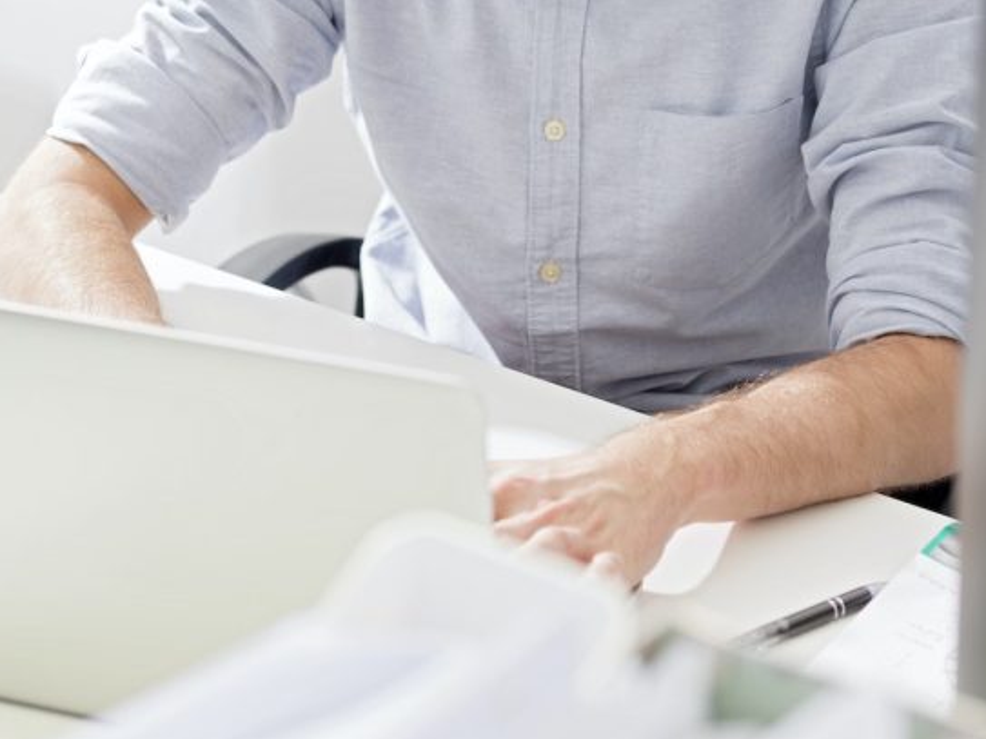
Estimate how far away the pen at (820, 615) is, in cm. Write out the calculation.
Edges: (741, 643), (884, 584)
Physical span parallel to the image plane: about 7.7 cm
Span in the image = sqrt((884 - 741)^2 + (643 - 584)^2) = 155 px
Focal length: about 2170 px
Depth = focal length * physical span / span in the image = 2170 * 7.7 / 155 = 107.8 cm
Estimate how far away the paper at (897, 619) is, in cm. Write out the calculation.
Edges: (946, 525), (945, 714)
Physical span parallel to the image plane: about 9.4 cm
Span in the image = sqrt((946 - 945)^2 + (714 - 525)^2) = 189 px
Depth = focal length * physical span / span in the image = 2170 * 9.4 / 189 = 107.9 cm
